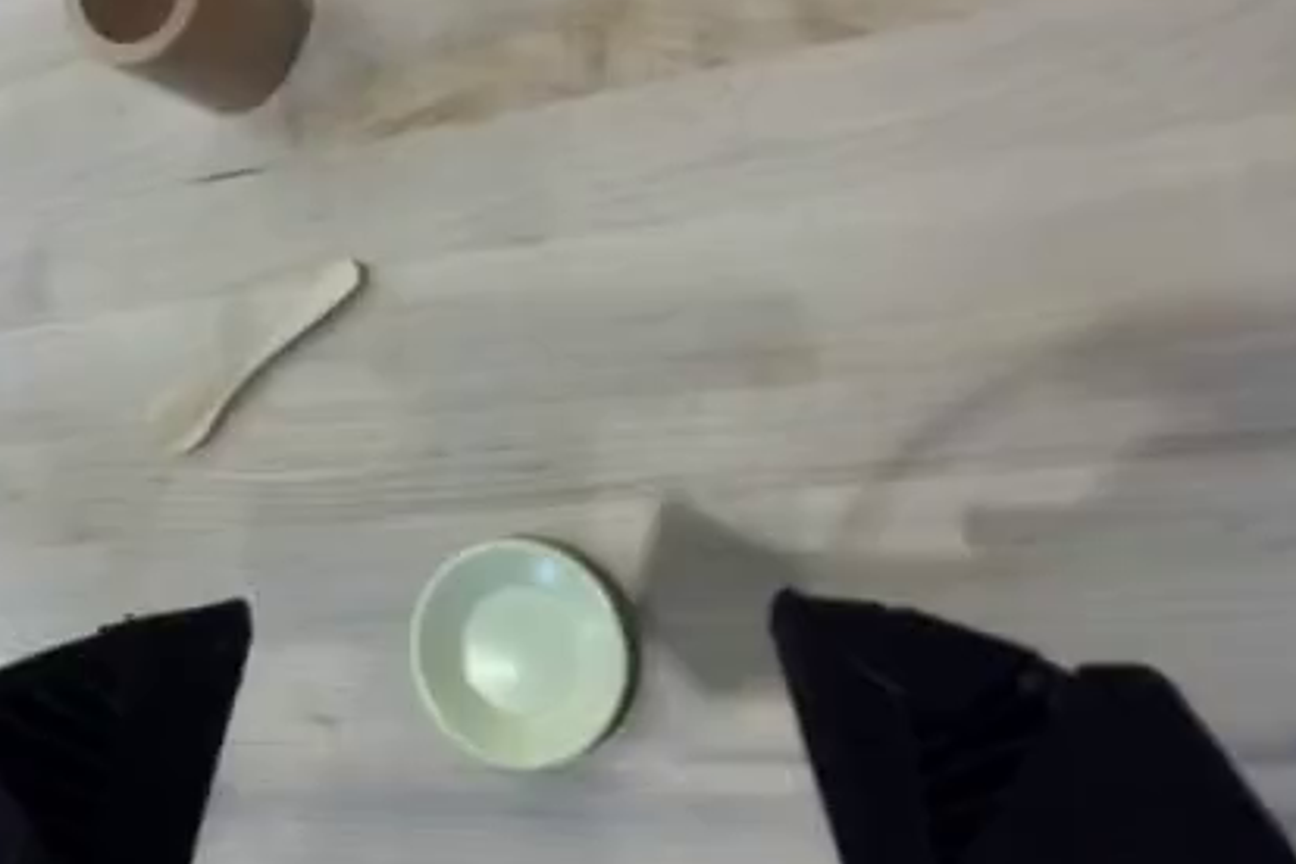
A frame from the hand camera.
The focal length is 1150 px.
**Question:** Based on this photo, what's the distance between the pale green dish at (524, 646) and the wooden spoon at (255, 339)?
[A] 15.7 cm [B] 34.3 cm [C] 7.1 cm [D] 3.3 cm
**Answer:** A

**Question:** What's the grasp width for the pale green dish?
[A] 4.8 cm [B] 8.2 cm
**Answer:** B

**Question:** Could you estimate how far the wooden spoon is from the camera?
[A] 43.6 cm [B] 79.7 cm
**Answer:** A

